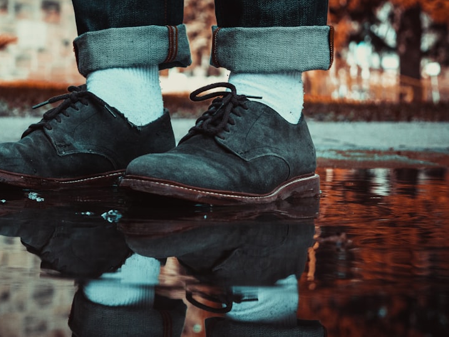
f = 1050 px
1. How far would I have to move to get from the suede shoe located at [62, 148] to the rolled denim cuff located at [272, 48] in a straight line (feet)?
1.0 feet
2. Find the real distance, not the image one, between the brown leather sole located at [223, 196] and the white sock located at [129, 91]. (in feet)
0.8 feet
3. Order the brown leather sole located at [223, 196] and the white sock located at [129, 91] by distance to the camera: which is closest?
the brown leather sole
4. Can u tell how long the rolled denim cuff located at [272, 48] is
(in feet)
0.5 feet
